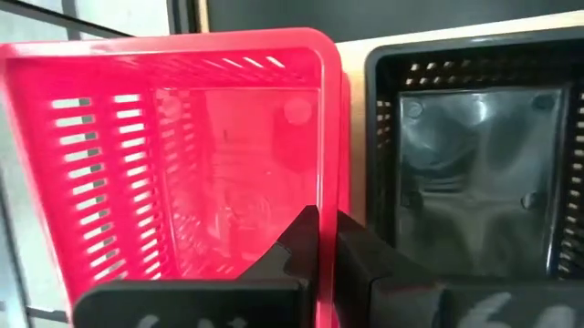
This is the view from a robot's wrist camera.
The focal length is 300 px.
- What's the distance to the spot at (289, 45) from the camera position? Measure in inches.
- approx. 3.0 inches
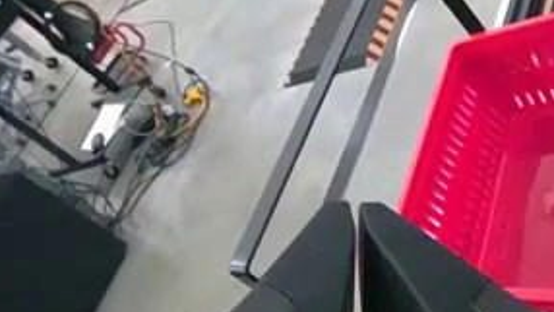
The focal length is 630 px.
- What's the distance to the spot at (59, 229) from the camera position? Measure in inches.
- approx. 99.2 inches
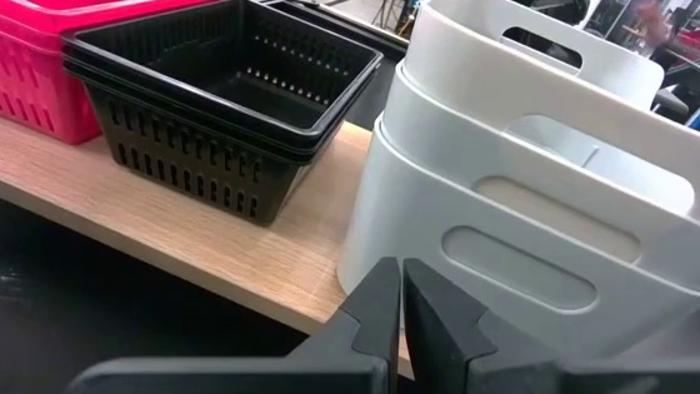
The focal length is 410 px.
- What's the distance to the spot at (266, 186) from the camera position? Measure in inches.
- approx. 8.9 inches
